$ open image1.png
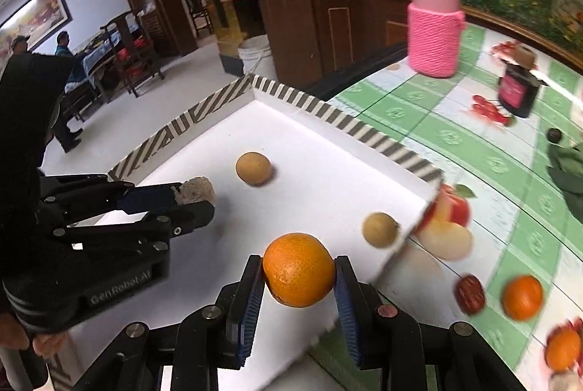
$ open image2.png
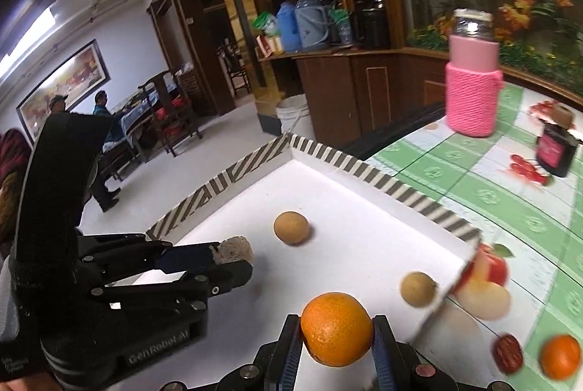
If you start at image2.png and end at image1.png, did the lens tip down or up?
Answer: Down.
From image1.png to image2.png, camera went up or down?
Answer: Up.
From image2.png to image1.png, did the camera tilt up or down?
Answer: Down.
